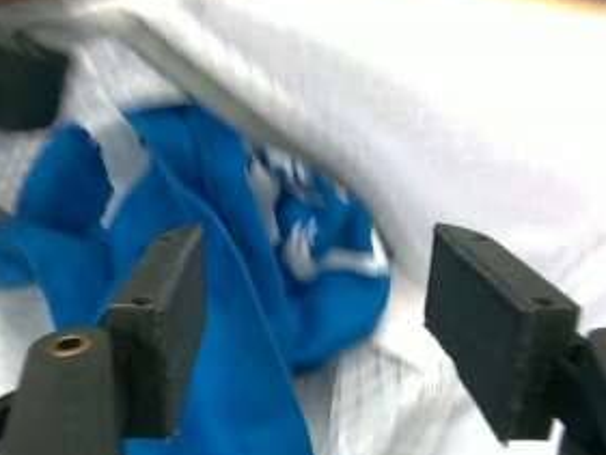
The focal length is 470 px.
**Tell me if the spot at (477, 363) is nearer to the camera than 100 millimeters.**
yes

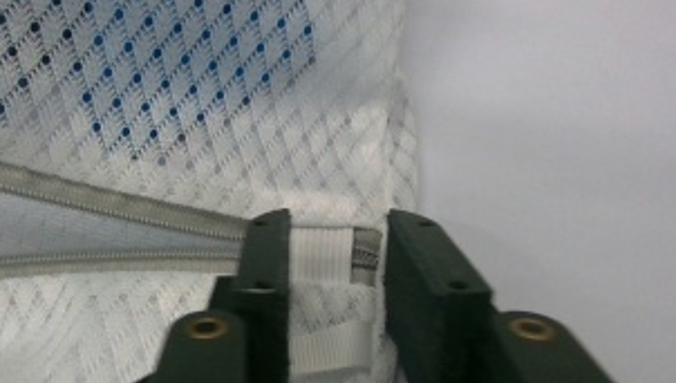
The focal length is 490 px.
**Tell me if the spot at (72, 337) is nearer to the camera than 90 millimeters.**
no

